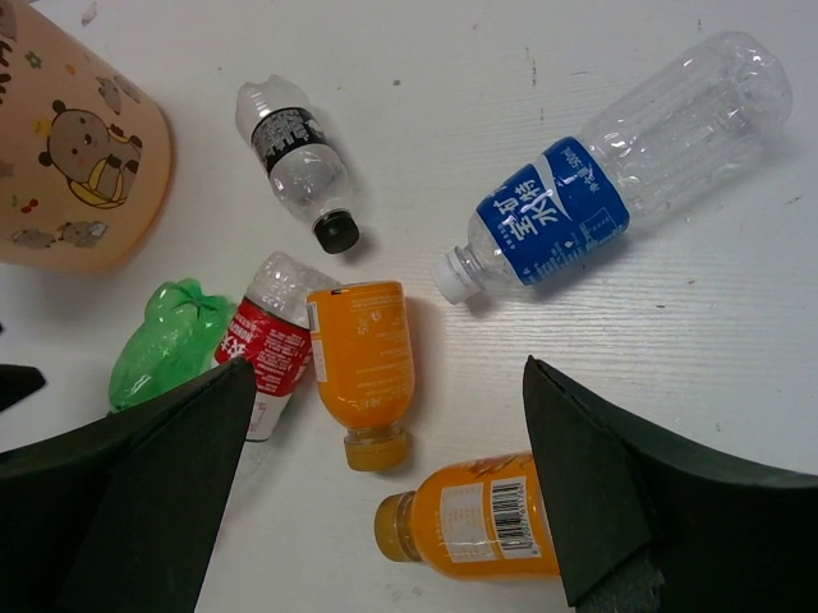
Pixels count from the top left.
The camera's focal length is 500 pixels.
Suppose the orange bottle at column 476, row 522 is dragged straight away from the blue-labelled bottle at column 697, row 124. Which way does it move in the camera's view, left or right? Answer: left
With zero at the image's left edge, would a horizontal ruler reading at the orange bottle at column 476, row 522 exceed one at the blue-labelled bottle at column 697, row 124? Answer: no
